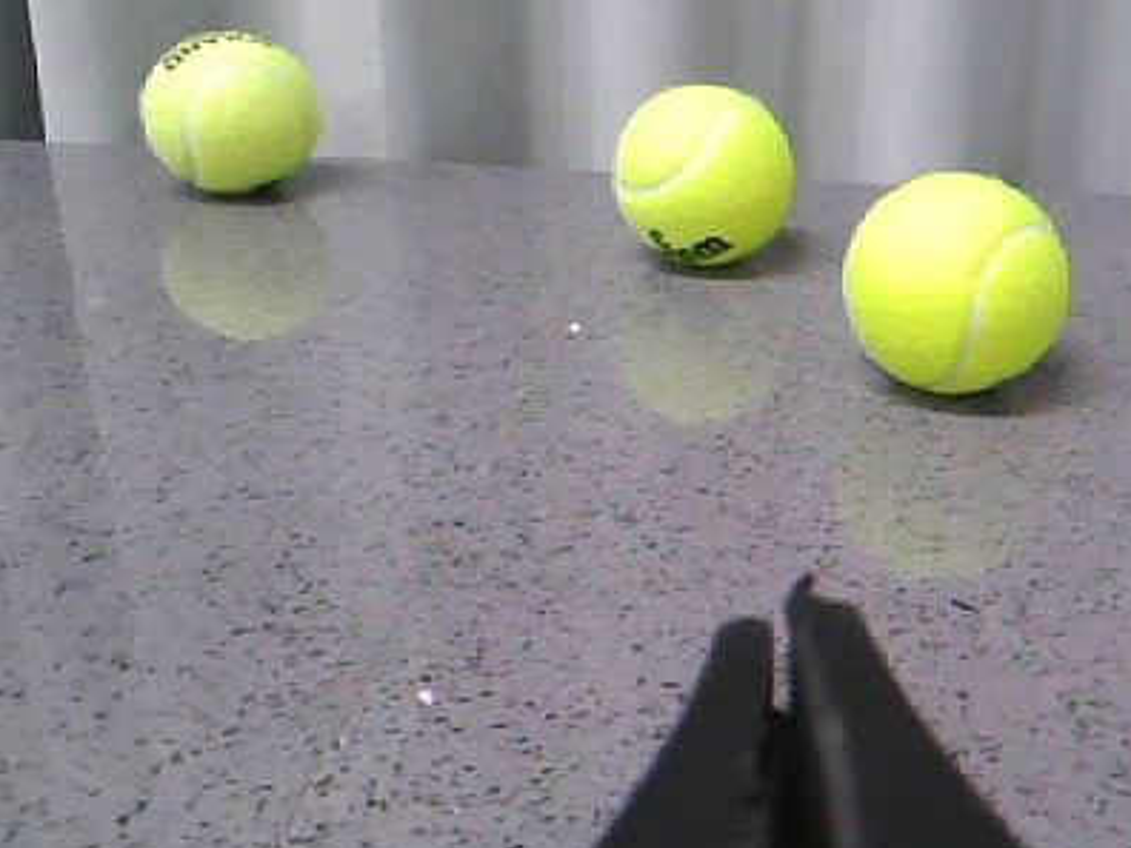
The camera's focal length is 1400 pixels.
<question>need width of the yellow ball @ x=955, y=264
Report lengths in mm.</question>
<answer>Around 64 mm</answer>
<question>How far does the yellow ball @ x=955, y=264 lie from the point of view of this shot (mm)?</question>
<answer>Around 395 mm</answer>
